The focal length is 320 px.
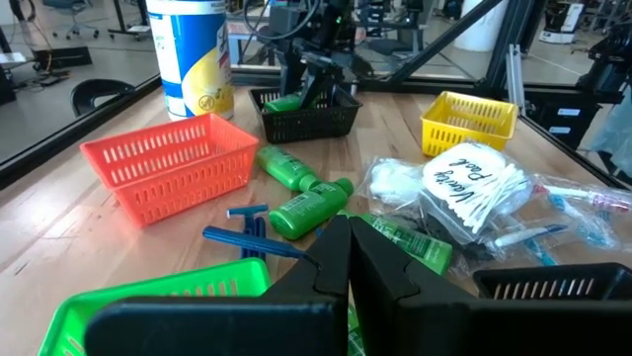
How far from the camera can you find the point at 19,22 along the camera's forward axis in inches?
149.81

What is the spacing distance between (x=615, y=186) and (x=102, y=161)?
0.625 m

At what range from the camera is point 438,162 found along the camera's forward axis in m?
0.335

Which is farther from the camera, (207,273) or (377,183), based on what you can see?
(377,183)

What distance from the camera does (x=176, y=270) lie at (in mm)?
271

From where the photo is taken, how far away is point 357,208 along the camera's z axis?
35.2cm

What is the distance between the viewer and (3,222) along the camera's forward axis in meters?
0.310

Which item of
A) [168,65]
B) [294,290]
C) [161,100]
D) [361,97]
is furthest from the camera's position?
[361,97]

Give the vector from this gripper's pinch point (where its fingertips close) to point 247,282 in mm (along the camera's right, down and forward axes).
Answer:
(-57, 47, 100)

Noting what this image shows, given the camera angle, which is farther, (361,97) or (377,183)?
(361,97)

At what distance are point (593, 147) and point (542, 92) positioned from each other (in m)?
2.503

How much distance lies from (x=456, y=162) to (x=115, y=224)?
1.145ft

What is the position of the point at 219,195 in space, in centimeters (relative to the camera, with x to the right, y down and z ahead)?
(-11.2, 1.6, 36.2)

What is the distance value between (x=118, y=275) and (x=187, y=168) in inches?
4.30

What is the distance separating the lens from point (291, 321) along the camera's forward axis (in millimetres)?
35

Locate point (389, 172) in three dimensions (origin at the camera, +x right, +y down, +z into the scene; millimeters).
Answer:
(86, -10, 387)

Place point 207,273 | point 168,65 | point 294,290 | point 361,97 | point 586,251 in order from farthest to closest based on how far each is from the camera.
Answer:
1. point 361,97
2. point 168,65
3. point 586,251
4. point 207,273
5. point 294,290

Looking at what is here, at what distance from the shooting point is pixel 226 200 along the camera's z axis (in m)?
0.359

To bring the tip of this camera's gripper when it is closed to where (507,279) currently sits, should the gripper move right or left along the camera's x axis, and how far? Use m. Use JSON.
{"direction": "right", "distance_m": 0.115}

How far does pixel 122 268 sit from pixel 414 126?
1.558 feet

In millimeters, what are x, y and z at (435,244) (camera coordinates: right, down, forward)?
(99, 54, 268)

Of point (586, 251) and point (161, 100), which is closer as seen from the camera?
point (586, 251)

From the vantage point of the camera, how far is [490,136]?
0.396m

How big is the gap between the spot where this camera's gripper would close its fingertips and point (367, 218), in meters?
0.184

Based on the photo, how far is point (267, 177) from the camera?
40.0cm

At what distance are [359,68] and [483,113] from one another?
238 millimetres

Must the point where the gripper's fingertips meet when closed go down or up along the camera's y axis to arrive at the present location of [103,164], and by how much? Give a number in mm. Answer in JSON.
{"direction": "up", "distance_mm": 37}
